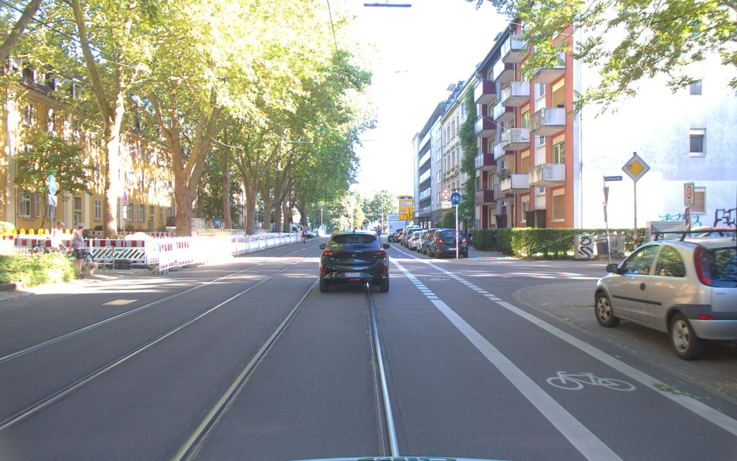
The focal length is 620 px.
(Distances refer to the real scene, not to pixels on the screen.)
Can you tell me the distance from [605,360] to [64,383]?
239 inches

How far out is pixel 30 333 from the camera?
9.32 meters

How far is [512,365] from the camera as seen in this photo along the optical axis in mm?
7100

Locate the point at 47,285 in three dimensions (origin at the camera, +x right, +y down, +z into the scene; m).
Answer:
(-9.03, 1.54, 17.10)

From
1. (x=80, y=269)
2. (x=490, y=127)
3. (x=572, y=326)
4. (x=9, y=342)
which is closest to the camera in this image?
(x=9, y=342)

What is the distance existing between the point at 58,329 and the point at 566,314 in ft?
28.2

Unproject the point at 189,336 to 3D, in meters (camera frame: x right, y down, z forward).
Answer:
(-2.65, 1.50, 8.84)

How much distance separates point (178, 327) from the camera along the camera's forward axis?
979 cm

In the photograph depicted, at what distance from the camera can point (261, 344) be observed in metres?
8.23

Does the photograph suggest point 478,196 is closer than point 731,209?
No

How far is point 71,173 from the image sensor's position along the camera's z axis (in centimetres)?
3876

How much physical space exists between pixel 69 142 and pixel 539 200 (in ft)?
113

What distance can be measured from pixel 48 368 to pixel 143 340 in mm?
1683

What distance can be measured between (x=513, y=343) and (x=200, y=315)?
5.62 metres

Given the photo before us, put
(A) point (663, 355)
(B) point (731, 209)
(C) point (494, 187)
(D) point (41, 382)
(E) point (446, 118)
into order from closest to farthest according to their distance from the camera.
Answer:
1. (D) point (41, 382)
2. (A) point (663, 355)
3. (B) point (731, 209)
4. (C) point (494, 187)
5. (E) point (446, 118)

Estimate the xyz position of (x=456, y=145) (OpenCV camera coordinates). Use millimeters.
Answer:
(9065, -8536, 68661)

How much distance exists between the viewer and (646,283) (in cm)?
872

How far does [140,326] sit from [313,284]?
24.4ft

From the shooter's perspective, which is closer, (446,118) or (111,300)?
(111,300)

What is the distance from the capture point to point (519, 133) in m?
38.6

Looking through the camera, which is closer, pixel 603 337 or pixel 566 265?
pixel 603 337

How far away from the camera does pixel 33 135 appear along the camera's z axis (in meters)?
41.7

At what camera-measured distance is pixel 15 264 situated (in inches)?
659
